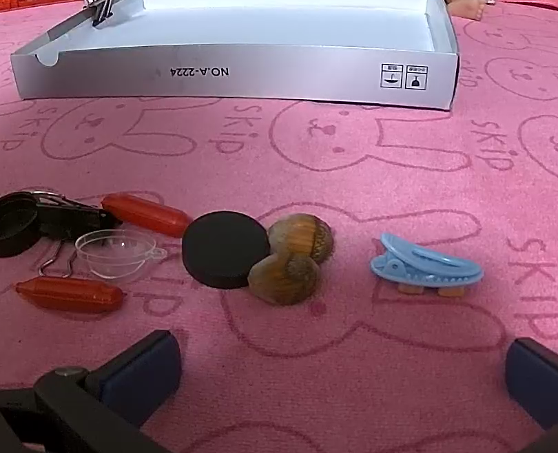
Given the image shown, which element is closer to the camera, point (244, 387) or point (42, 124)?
point (244, 387)

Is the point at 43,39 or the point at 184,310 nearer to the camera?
the point at 184,310

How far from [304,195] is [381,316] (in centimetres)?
7.5

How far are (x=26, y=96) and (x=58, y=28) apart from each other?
2.88 inches

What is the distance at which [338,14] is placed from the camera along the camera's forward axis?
0.429 metres

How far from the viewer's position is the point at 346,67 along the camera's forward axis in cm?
27.6

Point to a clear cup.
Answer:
(119, 255)

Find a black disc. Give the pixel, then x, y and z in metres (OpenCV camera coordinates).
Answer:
(226, 250), at (-0.019, 0.009, 0.186)

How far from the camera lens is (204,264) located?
181 mm

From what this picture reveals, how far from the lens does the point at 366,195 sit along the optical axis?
223 millimetres

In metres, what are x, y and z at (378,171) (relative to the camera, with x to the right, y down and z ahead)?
(0.046, -0.026, 0.237)

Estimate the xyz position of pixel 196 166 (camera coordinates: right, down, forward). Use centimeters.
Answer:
(-4.0, -2.9, 24.5)

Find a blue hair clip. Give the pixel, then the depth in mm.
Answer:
(426, 265), 171 mm

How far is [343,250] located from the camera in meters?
0.196

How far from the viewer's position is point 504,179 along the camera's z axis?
22.8 cm

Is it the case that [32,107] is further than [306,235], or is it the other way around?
[32,107]

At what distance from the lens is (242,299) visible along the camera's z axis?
0.581 feet

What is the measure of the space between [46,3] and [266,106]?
1.683 feet

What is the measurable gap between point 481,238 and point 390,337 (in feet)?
0.214

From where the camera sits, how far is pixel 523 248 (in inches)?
7.45
